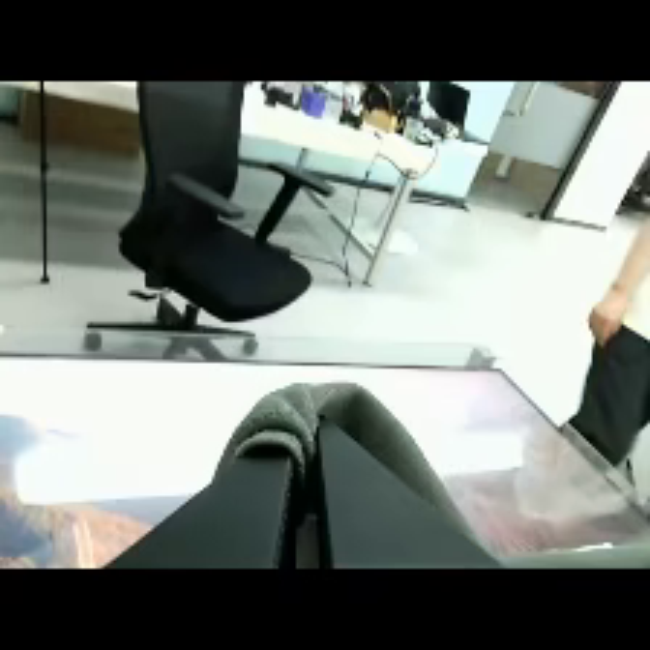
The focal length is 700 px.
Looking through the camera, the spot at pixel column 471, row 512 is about 97.7 cm away.
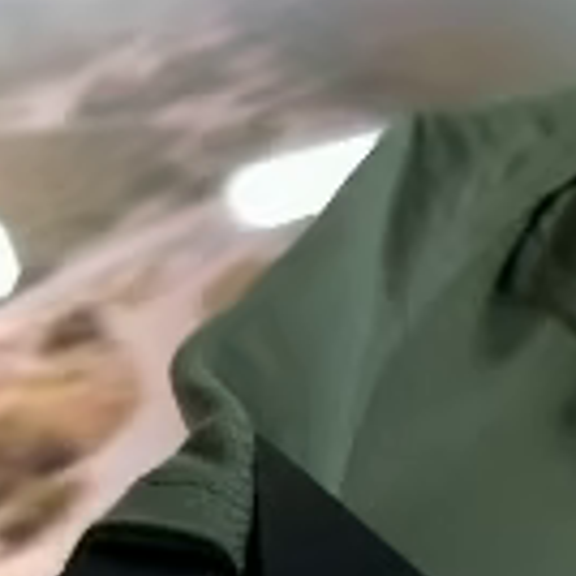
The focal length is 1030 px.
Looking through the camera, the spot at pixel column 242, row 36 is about 49.1 cm away.
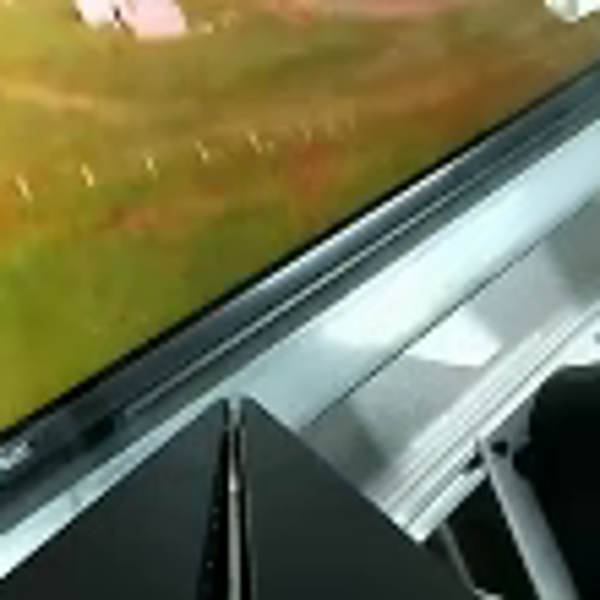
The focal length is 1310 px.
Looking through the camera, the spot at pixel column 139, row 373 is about 53.7 cm away.
